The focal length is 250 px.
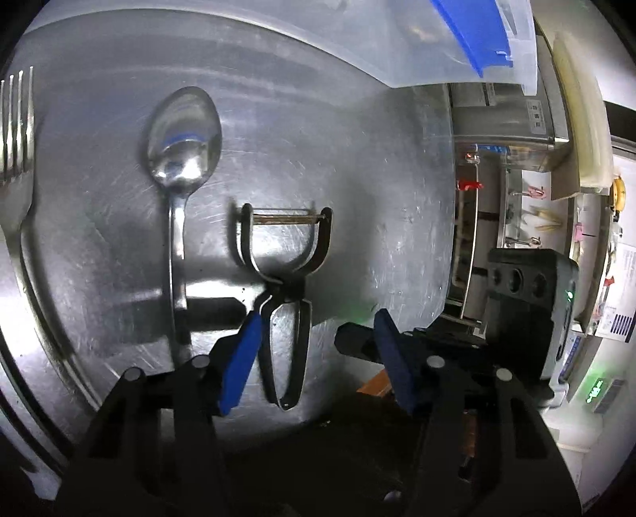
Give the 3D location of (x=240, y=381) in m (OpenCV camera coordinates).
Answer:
(-0.030, 0.049, 0.085)

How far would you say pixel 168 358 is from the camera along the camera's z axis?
0.099 metres

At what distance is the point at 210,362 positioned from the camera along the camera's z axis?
79 millimetres

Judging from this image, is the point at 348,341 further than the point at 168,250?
Yes

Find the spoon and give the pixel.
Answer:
[181, 159]

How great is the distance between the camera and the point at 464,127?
0.310m

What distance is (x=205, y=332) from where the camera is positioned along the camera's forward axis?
0.113 m

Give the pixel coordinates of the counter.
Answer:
(378,199)

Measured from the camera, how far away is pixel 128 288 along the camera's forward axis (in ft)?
0.272

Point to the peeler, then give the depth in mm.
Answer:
[284,278], 142 mm

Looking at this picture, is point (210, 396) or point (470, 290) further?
point (470, 290)

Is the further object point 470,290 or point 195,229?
point 470,290

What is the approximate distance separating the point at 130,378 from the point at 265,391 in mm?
101

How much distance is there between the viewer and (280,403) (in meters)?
0.153

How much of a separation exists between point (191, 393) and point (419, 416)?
7.4 cm

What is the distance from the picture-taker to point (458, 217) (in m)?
1.623

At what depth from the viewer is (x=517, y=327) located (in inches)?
5.17

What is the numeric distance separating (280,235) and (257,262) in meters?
0.020

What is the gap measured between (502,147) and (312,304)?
1.283 ft

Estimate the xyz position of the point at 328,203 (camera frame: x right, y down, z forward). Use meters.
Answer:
(0.008, -0.034, 0.150)
